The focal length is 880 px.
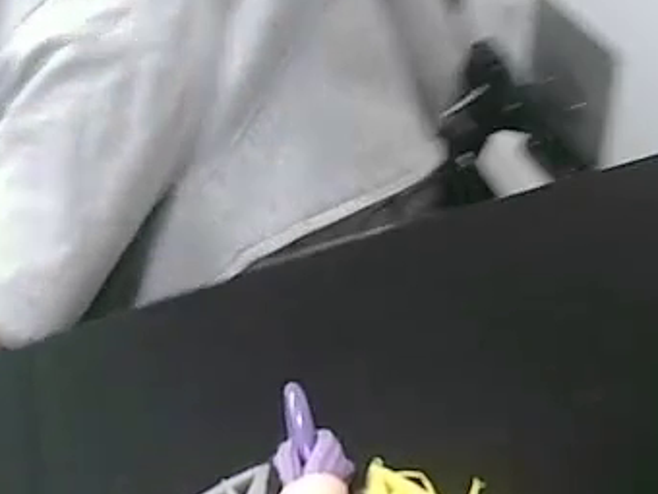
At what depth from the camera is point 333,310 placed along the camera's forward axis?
1.921ft

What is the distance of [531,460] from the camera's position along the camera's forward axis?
1.586 ft

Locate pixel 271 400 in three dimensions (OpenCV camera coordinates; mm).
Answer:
(-35, 94, 537)

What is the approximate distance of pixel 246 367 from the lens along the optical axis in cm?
55.9

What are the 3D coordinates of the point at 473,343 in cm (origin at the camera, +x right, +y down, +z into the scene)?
(9.1, 6.1, 54.9)

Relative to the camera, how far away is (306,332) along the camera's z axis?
0.574 m

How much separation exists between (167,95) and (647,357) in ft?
1.293

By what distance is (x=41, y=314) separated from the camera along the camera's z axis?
0.701 metres

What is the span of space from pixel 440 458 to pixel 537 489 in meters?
0.055

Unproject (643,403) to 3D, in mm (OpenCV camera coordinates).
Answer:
(181, 90, 502)

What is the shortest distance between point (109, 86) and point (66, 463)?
0.969ft

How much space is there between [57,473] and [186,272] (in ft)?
0.791

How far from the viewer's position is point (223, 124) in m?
0.680

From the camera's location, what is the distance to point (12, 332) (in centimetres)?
71.3

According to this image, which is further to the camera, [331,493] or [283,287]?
[283,287]

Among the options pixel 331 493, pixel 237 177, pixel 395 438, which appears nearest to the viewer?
pixel 331 493

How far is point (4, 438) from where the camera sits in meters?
0.541

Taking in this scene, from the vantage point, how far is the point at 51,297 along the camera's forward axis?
2.286ft

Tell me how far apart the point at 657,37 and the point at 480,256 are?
76.0 centimetres

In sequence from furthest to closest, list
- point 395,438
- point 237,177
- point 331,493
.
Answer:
1. point 237,177
2. point 395,438
3. point 331,493

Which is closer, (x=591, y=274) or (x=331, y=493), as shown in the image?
(x=331, y=493)

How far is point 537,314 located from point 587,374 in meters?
0.055
